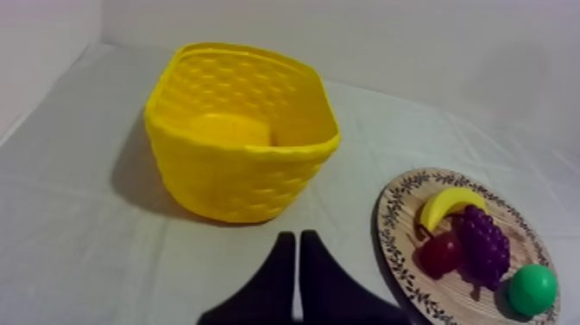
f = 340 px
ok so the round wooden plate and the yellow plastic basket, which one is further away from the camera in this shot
The yellow plastic basket

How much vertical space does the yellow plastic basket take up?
Roughly 11.5 centimetres

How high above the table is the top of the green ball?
Roughly 6.1 centimetres

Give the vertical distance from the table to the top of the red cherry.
Roughly 4.5 centimetres

